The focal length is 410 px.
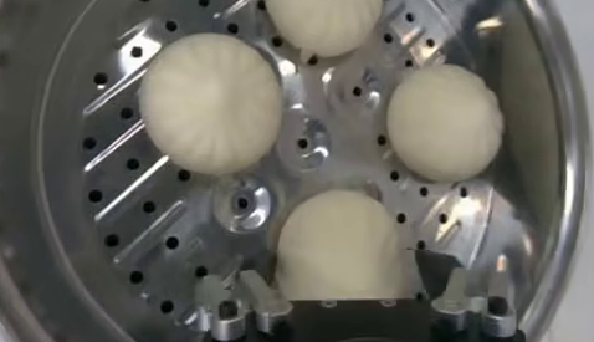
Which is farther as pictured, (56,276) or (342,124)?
(342,124)

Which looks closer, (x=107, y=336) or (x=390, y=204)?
(x=107, y=336)

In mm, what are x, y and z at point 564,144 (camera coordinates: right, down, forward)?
(152, -15, 219)

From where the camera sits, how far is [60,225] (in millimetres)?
216

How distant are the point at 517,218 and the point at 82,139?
0.828 ft

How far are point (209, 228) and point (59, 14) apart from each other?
13.5cm

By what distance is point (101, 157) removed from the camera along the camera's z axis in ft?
0.748

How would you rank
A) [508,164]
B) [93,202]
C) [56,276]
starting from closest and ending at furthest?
1. [56,276]
2. [93,202]
3. [508,164]

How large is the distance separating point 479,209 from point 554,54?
105 millimetres

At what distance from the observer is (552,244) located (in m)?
0.209

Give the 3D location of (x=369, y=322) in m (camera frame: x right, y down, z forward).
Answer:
(0.027, 0.056, 0.149)

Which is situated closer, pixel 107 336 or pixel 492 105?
pixel 107 336

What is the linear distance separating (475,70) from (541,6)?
0.054 meters

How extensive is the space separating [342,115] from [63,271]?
6.83 inches

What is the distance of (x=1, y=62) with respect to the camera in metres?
0.181

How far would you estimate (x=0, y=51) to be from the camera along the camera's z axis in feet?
0.587

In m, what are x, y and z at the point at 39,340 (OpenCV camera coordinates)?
(-0.091, 0.060, 0.152)

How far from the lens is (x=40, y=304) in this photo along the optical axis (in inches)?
6.50

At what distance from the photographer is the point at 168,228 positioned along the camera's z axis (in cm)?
23.2

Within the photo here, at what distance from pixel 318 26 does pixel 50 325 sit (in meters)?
0.183

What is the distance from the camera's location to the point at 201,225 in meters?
0.237

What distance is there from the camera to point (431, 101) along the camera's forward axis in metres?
0.232

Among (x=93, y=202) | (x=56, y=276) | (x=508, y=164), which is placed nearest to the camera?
(x=56, y=276)
